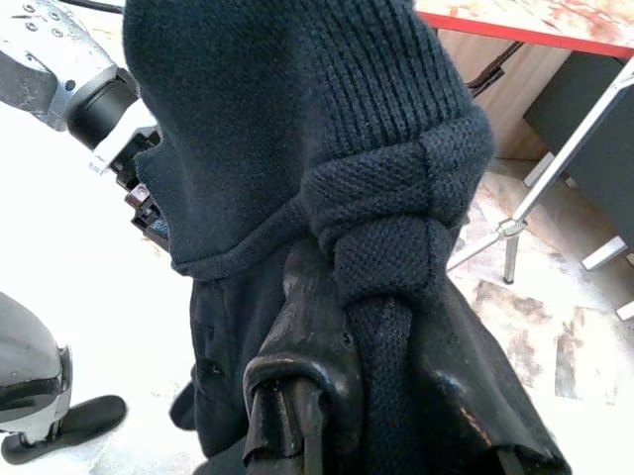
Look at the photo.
[INFO] further back: pixel (x=159, y=319) or pixel (x=211, y=188): pixel (x=159, y=319)
[INFO] depth of pixel (x=599, y=412): 1.03 m
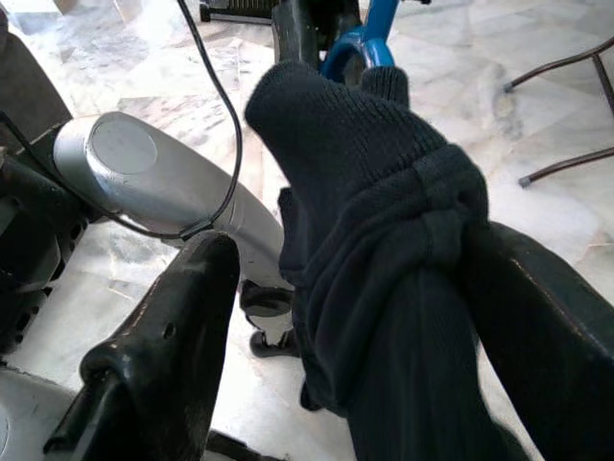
[INFO] further back: pixel (x=134, y=320) or pixel (x=61, y=390): pixel (x=61, y=390)
[INFO] depth of pixel (x=112, y=275): 0.99 m
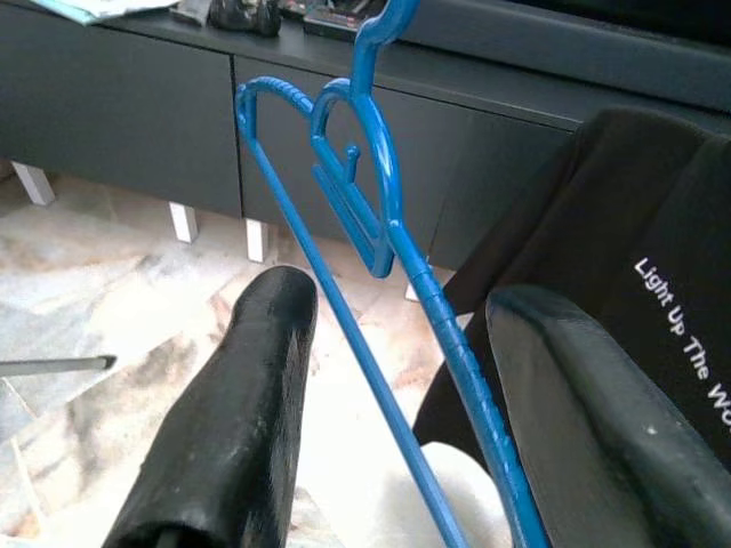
[INFO] further back: pixel (x=40, y=476) or pixel (x=681, y=305): pixel (x=40, y=476)
[INFO] depth of pixel (x=47, y=345): 0.90 m
